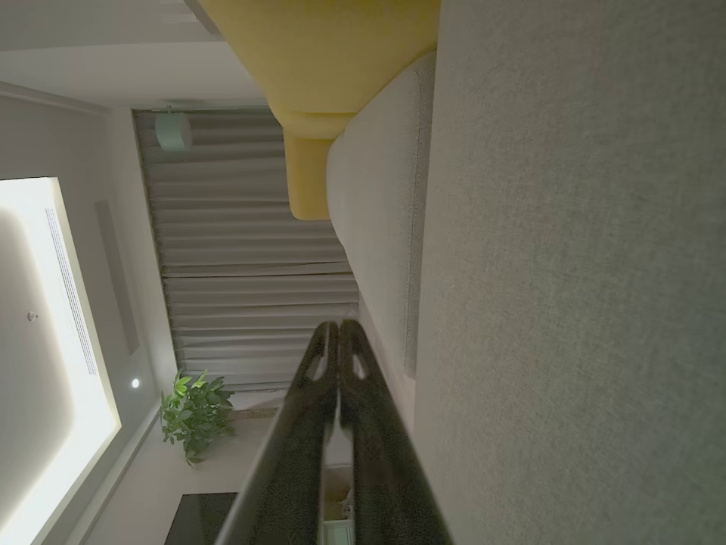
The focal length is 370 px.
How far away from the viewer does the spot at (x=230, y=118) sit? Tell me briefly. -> That's 3.44 m.
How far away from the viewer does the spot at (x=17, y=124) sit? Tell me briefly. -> That's 2.29 m.
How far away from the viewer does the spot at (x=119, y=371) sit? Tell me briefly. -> That's 3.35 m.
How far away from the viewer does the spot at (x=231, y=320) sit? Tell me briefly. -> That's 3.90 m.
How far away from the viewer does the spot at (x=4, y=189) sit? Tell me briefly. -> That's 2.11 m.
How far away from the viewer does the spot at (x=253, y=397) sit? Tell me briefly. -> That's 3.96 m.
